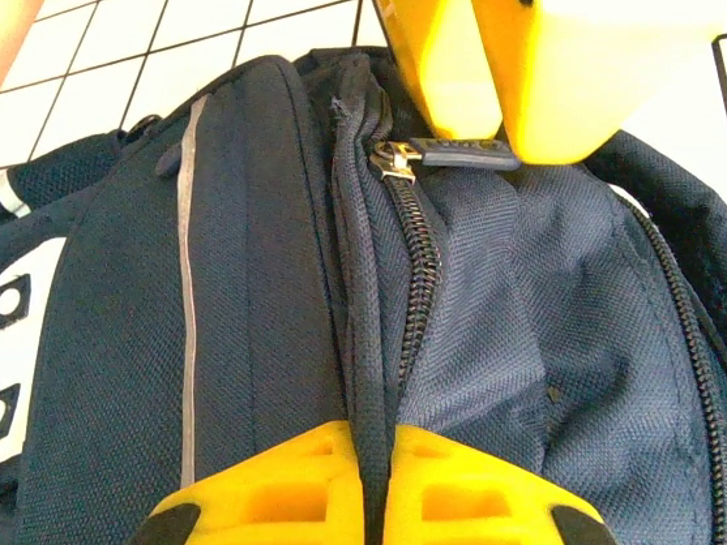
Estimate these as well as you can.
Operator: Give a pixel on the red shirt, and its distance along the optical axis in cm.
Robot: I can't find the red shirt in this picture.
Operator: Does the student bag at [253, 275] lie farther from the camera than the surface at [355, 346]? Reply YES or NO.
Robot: YES
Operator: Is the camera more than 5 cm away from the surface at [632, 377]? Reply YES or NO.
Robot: YES
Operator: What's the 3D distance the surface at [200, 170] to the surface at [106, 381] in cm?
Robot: Approximately 7.3 cm
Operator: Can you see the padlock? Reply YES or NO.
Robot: NO
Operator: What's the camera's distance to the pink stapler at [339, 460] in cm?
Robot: I can't find the pink stapler in this picture.
